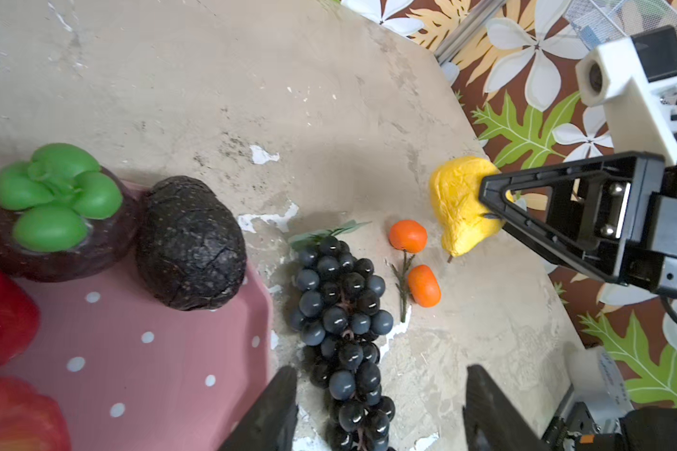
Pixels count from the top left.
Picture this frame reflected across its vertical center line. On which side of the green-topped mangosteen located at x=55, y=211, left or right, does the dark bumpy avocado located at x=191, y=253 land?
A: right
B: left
B
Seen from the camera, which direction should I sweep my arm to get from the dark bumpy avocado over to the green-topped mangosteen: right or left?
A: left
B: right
A
